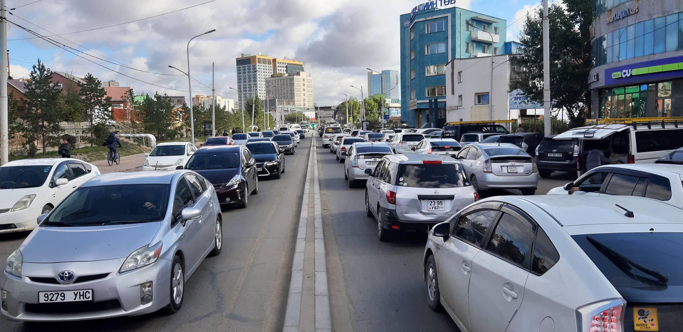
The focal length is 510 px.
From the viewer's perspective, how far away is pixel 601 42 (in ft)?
102

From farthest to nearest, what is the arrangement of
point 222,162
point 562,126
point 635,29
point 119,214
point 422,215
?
point 562,126 > point 635,29 > point 222,162 > point 422,215 > point 119,214

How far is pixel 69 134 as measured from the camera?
33844 mm

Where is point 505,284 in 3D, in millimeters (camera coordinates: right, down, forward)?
(1147, 827, 3535)

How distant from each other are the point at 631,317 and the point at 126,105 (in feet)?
205

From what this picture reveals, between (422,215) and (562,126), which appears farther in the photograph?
(562,126)

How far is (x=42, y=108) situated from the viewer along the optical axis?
28266mm

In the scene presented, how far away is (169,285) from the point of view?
5363 millimetres

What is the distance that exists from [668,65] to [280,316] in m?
28.5

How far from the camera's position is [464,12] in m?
68.4

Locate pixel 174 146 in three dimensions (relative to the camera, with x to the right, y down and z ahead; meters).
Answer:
(-6.86, -0.81, 20.75)

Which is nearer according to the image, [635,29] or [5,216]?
[5,216]

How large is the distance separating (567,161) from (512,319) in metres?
15.2

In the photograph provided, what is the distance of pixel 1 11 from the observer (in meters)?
16.4

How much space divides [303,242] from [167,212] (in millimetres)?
3231

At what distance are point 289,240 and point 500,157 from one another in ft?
22.5

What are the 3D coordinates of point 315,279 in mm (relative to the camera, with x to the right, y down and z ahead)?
(-335, 1489, 6648)

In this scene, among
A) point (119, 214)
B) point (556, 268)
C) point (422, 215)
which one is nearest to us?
point (556, 268)

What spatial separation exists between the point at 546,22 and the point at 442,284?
19.7m

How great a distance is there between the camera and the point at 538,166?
18062mm

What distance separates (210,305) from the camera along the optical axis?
19.2 ft

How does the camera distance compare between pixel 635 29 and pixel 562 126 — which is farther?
pixel 562 126

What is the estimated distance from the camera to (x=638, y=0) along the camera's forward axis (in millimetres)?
28062
